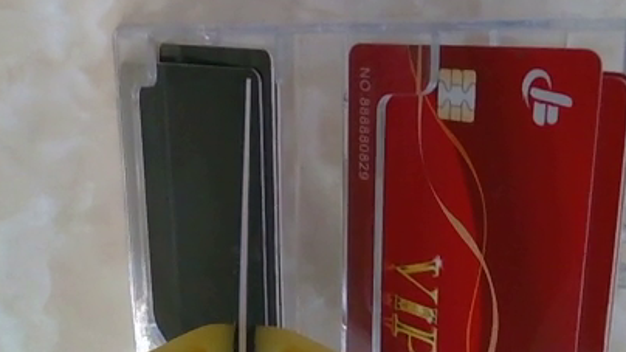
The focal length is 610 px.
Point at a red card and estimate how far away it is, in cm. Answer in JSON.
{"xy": [485, 155], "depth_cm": 12.4}
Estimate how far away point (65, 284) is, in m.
0.184
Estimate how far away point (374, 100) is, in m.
0.141
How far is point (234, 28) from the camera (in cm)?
18.4
